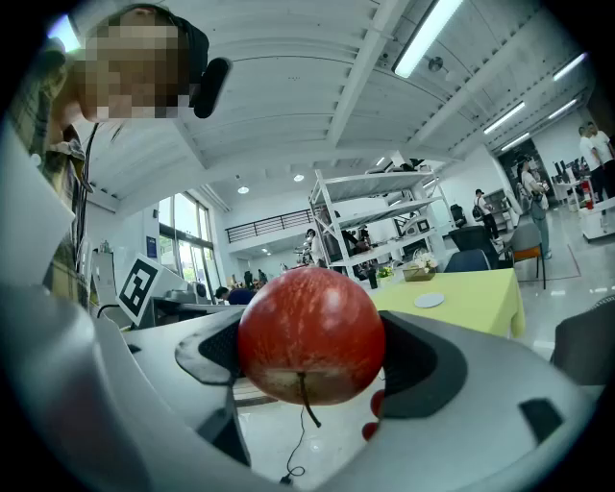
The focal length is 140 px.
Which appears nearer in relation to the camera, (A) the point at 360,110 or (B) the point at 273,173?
(A) the point at 360,110

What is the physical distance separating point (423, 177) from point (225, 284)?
7336mm

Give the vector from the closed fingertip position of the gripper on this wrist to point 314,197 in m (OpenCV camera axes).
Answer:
(0.056, -0.615, 1.691)

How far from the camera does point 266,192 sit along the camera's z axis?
7259 mm

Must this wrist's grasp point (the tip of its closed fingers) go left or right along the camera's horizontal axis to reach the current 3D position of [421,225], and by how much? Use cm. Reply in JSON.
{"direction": "right", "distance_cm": 152.9}

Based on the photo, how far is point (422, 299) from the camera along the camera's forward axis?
63.0 cm

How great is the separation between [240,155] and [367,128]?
2079 mm

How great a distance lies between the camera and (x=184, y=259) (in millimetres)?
3781

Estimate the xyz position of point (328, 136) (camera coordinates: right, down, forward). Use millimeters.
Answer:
(272, -1651, 1989)

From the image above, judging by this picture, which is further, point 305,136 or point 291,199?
point 291,199

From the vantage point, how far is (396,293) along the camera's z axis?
870 millimetres

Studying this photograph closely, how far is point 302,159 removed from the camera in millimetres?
2040

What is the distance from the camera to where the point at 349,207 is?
5457 millimetres

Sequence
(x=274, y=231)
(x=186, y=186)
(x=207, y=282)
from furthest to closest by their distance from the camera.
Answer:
(x=274, y=231) → (x=207, y=282) → (x=186, y=186)

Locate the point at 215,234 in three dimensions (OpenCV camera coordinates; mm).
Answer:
(-4340, -306, 5931)

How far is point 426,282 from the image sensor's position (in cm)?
81.9

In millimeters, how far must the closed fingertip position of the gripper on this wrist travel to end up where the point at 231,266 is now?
7751

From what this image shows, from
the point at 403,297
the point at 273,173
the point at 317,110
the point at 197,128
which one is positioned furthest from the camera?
the point at 273,173

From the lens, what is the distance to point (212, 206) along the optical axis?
6.049m

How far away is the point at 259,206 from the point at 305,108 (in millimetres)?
6450

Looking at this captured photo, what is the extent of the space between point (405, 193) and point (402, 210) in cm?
83.3

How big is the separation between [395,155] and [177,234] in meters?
6.057

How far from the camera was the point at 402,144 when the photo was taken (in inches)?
96.48

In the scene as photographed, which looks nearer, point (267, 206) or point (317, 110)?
point (317, 110)

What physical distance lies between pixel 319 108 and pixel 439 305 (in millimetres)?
2287

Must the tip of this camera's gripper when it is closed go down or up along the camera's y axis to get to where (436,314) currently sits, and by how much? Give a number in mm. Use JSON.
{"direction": "down", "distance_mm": 257}

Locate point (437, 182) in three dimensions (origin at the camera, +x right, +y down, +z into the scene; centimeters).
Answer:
(201.2, -94.6, 177.2)
